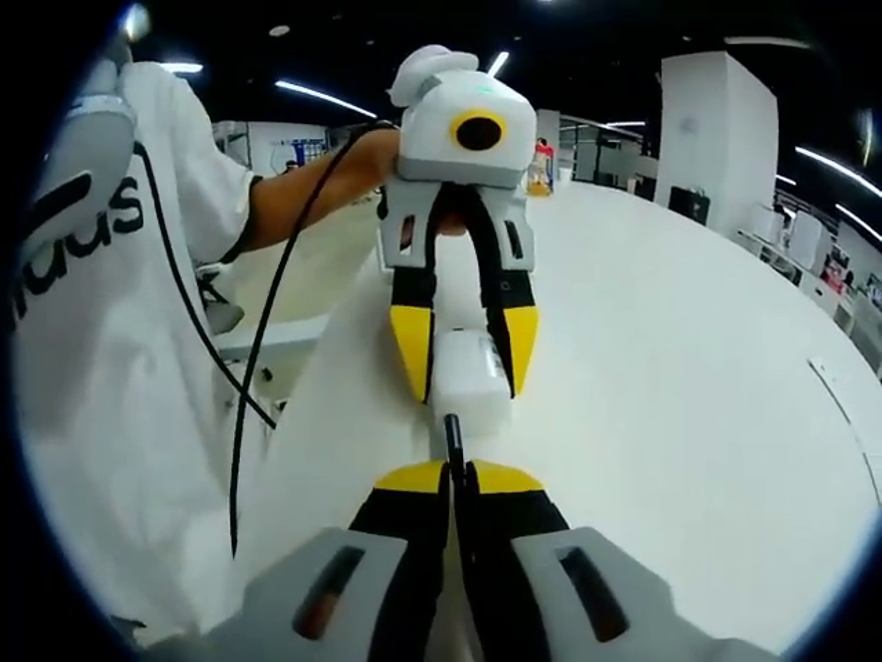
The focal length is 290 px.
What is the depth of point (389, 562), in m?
0.047
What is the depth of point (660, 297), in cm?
27.8
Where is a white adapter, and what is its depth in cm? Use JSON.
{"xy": [470, 389], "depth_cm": 13.4}
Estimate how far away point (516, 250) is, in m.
0.163
